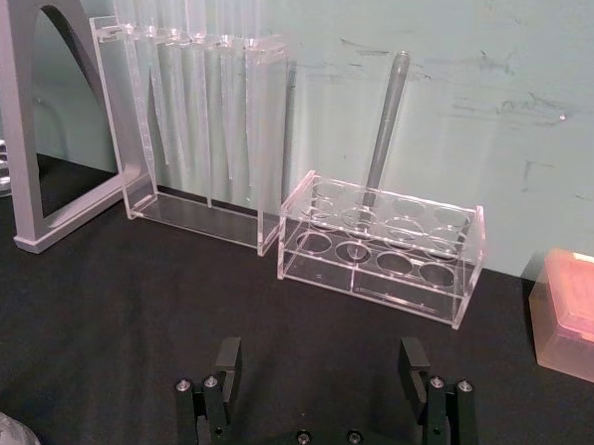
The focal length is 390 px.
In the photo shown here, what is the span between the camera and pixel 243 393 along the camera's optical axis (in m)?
0.25

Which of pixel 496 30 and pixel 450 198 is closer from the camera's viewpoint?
pixel 496 30

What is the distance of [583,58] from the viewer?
10.57 inches

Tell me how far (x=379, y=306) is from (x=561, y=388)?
0.14m

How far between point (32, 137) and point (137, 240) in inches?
4.78

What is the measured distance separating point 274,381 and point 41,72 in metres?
0.45

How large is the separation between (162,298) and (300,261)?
12.1cm

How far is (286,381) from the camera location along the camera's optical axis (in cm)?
26.0

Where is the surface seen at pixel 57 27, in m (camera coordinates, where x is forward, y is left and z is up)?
(0.337, 0.205, 0.167)

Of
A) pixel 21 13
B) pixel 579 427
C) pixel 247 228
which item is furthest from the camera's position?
pixel 247 228

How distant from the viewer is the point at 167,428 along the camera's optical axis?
23.0cm

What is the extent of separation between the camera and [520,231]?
13.59 inches

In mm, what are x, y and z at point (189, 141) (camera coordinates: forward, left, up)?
(427, 116, 88)

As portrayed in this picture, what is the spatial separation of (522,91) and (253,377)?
0.29m

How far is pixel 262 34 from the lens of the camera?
0.32m

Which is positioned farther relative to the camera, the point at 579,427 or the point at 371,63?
the point at 371,63

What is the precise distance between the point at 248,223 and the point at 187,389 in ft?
0.93

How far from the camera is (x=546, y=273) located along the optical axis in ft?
1.02

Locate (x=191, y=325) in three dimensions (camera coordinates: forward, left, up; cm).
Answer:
(29.6, 7.9, -7.7)

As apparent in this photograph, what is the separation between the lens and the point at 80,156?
1.663 feet

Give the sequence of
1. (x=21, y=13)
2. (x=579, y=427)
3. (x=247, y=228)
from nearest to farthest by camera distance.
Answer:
(x=579, y=427)
(x=21, y=13)
(x=247, y=228)

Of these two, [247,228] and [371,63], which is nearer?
[371,63]

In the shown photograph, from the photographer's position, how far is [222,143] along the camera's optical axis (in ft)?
1.35
